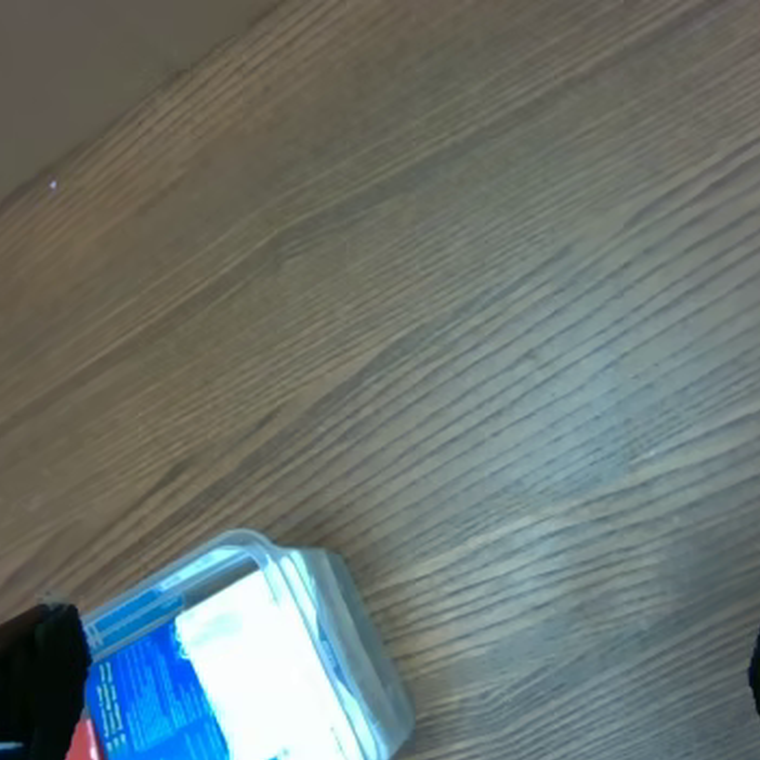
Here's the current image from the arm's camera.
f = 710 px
How far do the arm's fingertips sit from the container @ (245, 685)? No need to be exact.
Answer: About 298 mm straight-line.
